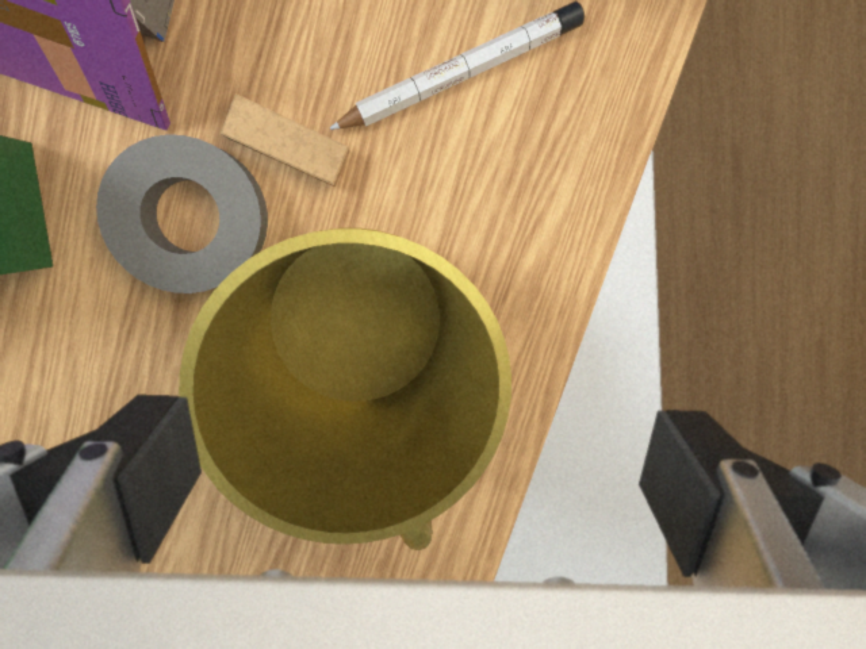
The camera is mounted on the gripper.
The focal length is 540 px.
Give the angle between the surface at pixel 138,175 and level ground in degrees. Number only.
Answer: 0
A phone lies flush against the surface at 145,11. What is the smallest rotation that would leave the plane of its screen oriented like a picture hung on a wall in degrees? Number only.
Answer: 0
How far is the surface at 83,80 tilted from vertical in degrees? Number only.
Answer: 27
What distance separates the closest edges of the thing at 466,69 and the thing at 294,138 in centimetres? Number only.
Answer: 0.4
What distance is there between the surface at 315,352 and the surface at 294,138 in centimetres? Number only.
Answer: 9.8
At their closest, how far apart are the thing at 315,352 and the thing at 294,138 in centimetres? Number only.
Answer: 1.9
